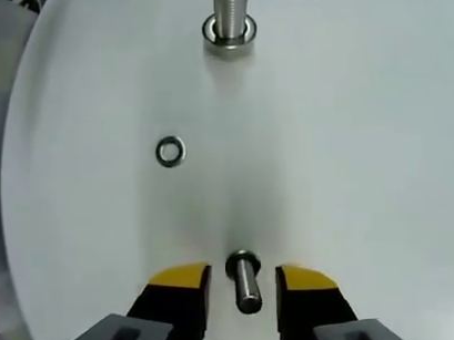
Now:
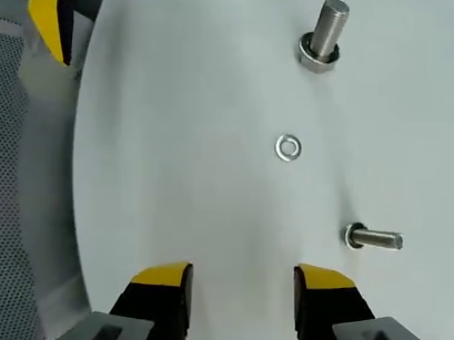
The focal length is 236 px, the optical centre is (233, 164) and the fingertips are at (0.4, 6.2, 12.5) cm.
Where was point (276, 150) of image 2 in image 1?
[156, 154]
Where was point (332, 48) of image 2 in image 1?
[241, 28]
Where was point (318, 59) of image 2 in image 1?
[226, 43]
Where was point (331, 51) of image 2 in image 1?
[241, 32]
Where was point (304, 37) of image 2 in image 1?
[209, 19]
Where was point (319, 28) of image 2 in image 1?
[217, 5]
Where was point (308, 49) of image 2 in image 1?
[213, 33]
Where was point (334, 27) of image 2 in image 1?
out of view
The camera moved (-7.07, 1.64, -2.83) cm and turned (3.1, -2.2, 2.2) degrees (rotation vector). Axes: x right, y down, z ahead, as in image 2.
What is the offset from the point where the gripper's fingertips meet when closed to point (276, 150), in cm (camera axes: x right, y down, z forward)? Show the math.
In image 1: (156, 154)
Lens distortion: small
With the camera's turn undone = (156, 154) rotated by (-3.1, 2.2, -2.2) degrees = (166, 170)
Parallax in x = 166 − 276 = -110 px
Pixels from centre = 166 − 233 = -67 px
Depth = (focal length × move right − pixels from centre × move ahead) / parallax = (236 × (-7.07) − (-67) × (-2.83)) / (-110) = (-1668.52 − 189.61) / (-110) = -1858.13 / (-110) = 16.9 cm
Right of the camera = (x − centre x) × depth / focal length = (276 − 233) × 16.9 / 236 = 3.1 cm
Down from the camera = (y − centre y) × depth / focal length = (150 − 164) × 16.9 / 236 = -1.0 cm
From the fingertips = (right, down, depth) − fingertips = (3.1, -1.0, 16.9) − (0.4, 6.2, 12.5) = (2.7, -7.2, 4.4) cm
Is that point where the fingertips would close? no
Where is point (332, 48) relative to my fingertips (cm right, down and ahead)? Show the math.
In image 1: (241, 28)
Lens distortion: too large to triangulate
Depth ≈ 15.7 cm
Right of the camera ≈ 7.8 cm
Down from the camera ≈ -9.2 cm
From the fingertips = (right, down, depth) − fingertips = (7.8, -9.2, 15.7) − (0.4, 6.2, 12.5) = (7.4, -15.4, 3.2) cm
Is that point where the fingertips would close? no
